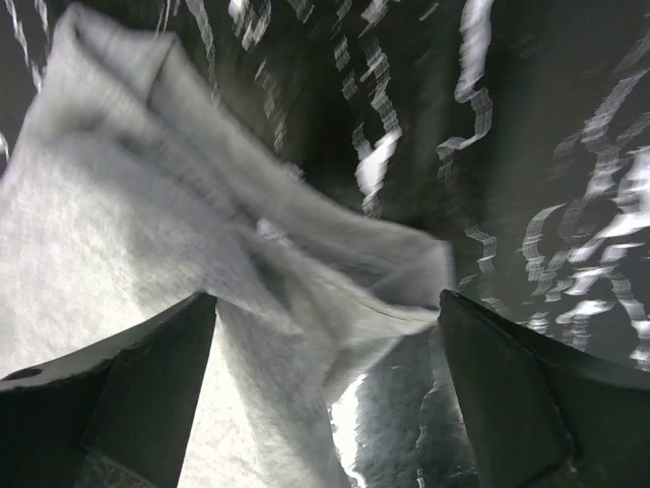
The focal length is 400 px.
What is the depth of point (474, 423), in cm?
11.4
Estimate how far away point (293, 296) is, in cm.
19.5
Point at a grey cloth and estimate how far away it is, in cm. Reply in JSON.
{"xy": [138, 190], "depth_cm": 16.7}
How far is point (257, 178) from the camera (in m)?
0.186
